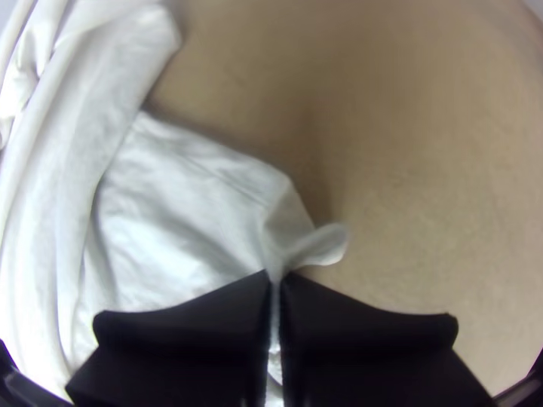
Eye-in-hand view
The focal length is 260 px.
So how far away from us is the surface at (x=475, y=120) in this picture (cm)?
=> 11.9 cm
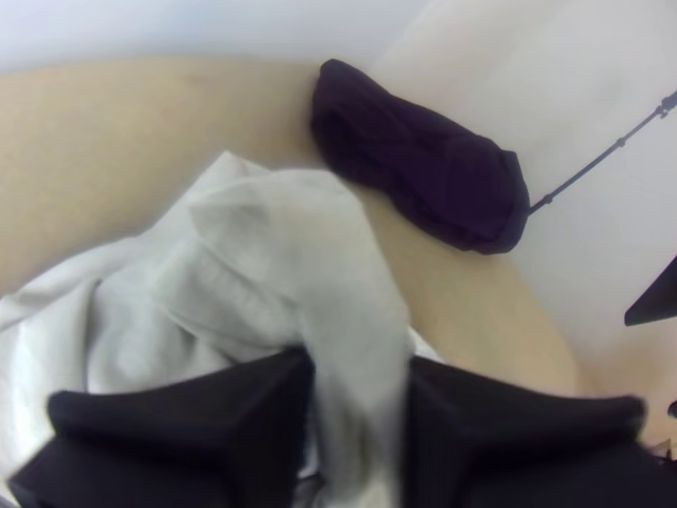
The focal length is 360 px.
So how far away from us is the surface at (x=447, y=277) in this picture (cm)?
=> 34.4 cm
